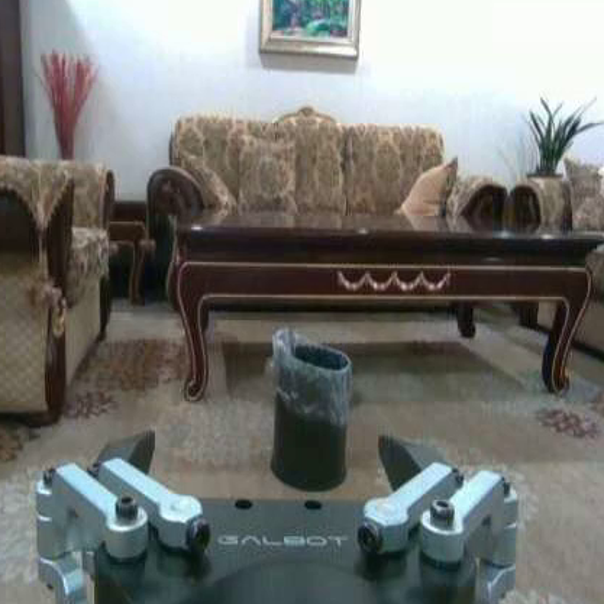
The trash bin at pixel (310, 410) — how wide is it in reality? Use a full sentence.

The real-world width of the trash bin at pixel (310, 410) is close to 21 cm.

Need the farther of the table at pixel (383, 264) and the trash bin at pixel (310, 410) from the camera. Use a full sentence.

Seen from the camera, of the table at pixel (383, 264) and the trash bin at pixel (310, 410) the further one is the table.

